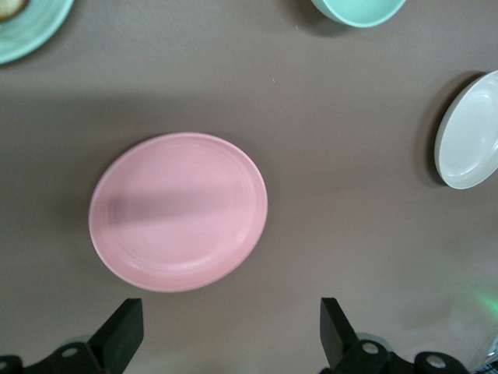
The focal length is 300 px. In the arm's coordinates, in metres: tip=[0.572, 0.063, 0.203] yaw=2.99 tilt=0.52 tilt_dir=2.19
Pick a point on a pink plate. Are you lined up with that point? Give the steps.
Pink plate: pixel (179, 206)
Spot straight below the gripper: (173, 173)
Gap right in the image ~ 0.001 m
Gap up in the image ~ -0.042 m
Image right, in the arm's axes = (cos(yaw), sin(yaw)) = (cos(2.99), sin(2.99)) = (-0.989, 0.151)
Image up, in the arm's axes = (-sin(yaw), cos(yaw)) = (-0.151, -0.989)
Move = gap right * image right + gap up * image up = 0.001 * (-0.989, 0.151) + (-0.042) * (-0.151, -0.989) = (0.005, 0.042) m
Goal = tip + move = (0.572, 0.063) + (0.005, 0.042) = (0.577, 0.105) m
Length of the move = sqrt(0.005**2 + 0.042**2) = 0.042 m
Lined up (within 0.02 m)? 0.042 >= 0.02, so no
